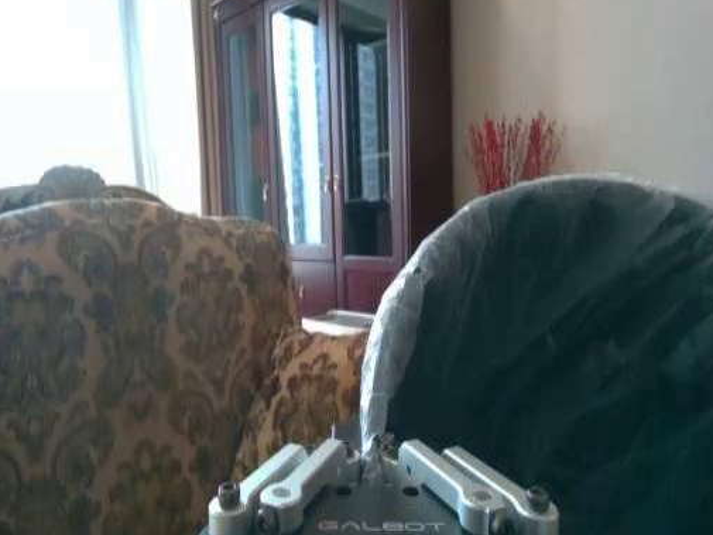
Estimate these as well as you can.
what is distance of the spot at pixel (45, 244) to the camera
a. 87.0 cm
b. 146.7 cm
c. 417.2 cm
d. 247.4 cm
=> a. 87.0 cm
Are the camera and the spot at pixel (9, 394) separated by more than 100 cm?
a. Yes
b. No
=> b. No
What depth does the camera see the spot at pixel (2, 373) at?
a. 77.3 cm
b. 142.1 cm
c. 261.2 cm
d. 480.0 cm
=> a. 77.3 cm
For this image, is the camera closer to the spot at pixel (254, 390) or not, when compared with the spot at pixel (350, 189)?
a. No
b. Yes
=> b. Yes
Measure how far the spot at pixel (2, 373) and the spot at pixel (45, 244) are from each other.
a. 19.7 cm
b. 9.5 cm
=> a. 19.7 cm
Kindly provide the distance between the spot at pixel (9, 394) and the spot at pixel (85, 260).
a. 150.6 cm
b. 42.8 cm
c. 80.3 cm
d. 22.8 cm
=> d. 22.8 cm
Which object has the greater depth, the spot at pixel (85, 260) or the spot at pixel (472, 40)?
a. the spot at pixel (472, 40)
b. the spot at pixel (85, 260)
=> a. the spot at pixel (472, 40)
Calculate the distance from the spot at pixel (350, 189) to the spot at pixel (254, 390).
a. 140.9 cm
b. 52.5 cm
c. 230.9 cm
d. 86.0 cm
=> a. 140.9 cm
